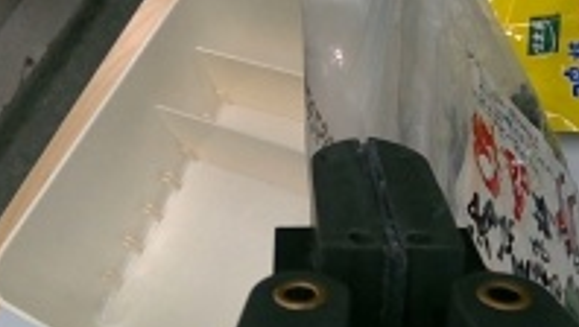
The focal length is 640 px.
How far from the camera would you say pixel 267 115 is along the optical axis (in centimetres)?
44.8

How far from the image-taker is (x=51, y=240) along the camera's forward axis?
366mm

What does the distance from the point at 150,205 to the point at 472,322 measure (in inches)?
14.77

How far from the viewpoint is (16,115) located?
1.462 meters

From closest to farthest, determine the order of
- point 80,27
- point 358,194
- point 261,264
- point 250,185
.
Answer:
point 358,194
point 261,264
point 250,185
point 80,27

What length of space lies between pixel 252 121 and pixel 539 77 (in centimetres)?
19.2

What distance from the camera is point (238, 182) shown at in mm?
425

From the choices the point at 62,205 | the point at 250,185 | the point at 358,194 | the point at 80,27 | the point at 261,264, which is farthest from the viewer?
the point at 80,27

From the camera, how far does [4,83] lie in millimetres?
1530

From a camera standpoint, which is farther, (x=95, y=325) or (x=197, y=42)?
(x=197, y=42)

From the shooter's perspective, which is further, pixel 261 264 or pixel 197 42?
pixel 197 42

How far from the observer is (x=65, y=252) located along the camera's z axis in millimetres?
376

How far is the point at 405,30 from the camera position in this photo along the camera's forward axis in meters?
0.159

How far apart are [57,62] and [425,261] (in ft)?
5.135

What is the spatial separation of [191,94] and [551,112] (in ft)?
0.752

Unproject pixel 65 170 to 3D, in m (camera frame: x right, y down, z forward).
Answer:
(-0.127, 0.004, 0.361)

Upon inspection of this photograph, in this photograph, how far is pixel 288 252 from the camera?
9.3cm

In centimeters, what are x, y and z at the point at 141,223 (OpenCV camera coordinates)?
(-9.8, 4.0, 42.2)

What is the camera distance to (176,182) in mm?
434

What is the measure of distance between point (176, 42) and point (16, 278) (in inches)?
6.76

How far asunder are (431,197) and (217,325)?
0.308 metres

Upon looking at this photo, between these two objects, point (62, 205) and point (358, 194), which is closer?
point (358, 194)

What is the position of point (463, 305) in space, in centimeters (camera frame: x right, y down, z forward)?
(1.9, 1.6, 7.1)
